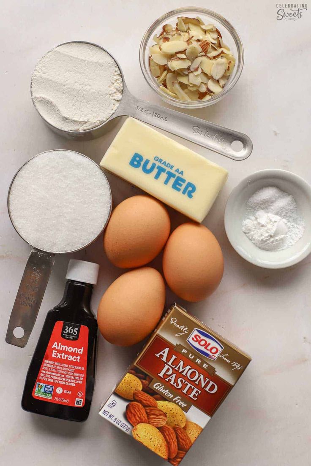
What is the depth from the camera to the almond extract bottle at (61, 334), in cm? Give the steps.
Edges: (84, 261), (53, 418)
Physical span parallel to the image plane ≈ 11.2 cm
Apparent span = sqrt((84 - 53)^2 + (418 - 261)^2) = 160 px
Focal length ≈ 600 px
Depth = focal length * physical span / apparent span = 600 * 11.2 / 160 = 42.0 cm
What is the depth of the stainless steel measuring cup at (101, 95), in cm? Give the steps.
Edges: (32, 103), (246, 135)
Physical span parallel to the image plane ≈ 15.3 cm
Apparent span = sqrt((246 - 32)^2 + (135 - 103)^2) = 216 px
Depth = focal length * physical span / apparent span = 600 * 15.3 / 216 = 42.5 cm
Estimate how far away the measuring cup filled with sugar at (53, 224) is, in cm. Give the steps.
Edges: (27, 160), (25, 346)
Physical span parallel to the image plane ≈ 12.8 cm
Apparent span = sqrt((27 - 25)^2 + (346 - 160)^2) = 186 px
Depth = focal length * physical span / apparent span = 600 * 12.8 / 186 = 41.3 cm
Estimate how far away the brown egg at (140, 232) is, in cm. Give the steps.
Edges: (137, 195), (137, 267)
Physical span parallel to the image plane ≈ 4.9 cm
Apparent span = 267 - 195 = 72 px
Depth = focal length * physical span / apparent span = 600 * 4.9 / 72 = 40.8 cm
